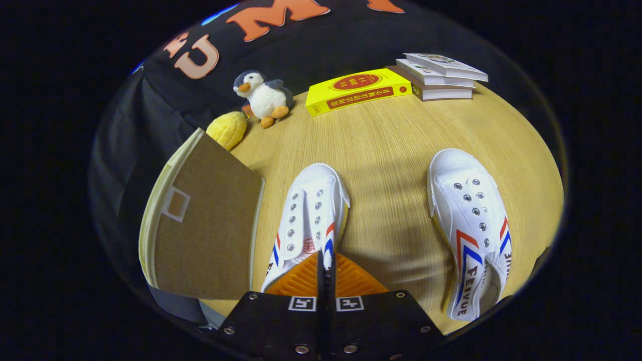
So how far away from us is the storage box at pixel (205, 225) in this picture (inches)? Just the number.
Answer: 6.5
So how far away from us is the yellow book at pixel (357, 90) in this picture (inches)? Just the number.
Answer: 12.3
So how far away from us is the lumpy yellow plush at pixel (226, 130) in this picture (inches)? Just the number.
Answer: 16.4
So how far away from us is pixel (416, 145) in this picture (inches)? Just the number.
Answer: 8.5
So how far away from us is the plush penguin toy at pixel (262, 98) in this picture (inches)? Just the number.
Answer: 15.2
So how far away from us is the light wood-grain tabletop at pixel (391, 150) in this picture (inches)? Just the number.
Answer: 9.0
